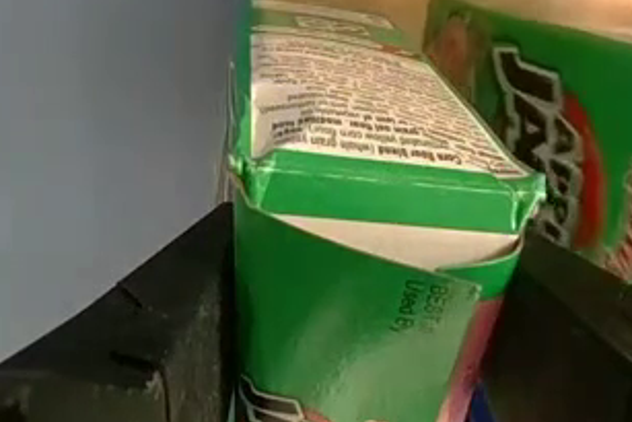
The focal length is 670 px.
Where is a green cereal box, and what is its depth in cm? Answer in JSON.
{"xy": [385, 198], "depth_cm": 7.6}
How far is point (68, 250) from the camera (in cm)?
25.7
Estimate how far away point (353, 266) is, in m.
0.08
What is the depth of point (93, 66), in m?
0.24
